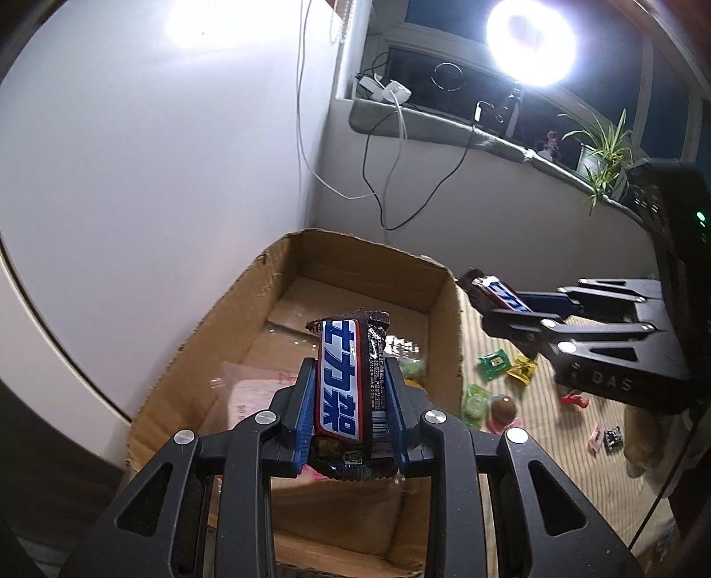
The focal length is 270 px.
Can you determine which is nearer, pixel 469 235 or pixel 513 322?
pixel 513 322

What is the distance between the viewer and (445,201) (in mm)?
598

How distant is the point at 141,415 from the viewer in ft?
0.353

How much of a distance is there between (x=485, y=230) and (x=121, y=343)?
726 mm

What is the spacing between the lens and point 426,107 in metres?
1.072

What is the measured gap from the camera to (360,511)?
13.6cm

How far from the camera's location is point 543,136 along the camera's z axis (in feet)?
3.092

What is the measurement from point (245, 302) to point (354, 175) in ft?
1.604

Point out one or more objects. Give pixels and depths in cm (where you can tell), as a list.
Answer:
- brown chocolate bar (350, 391): 10.2 cm
- yellow packet (524, 368): 24.3 cm
- dark packet (613, 438)
- potted plant (599, 146)
- bright lamp (531, 42)
- red wrapper (576, 398)

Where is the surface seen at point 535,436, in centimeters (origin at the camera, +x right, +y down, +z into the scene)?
(17.8, 13.6, 19.3)

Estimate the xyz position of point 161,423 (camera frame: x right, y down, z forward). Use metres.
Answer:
(-0.116, 0.078, 0.123)

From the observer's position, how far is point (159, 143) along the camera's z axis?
0.426 ft

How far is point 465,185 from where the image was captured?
1.848 feet

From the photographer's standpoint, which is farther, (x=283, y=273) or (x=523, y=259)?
(x=523, y=259)

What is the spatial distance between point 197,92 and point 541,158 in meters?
0.703

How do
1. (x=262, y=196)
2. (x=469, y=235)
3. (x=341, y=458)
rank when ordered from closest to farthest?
1. (x=341, y=458)
2. (x=262, y=196)
3. (x=469, y=235)

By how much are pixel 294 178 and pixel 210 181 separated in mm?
253

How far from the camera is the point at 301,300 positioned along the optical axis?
0.273 m
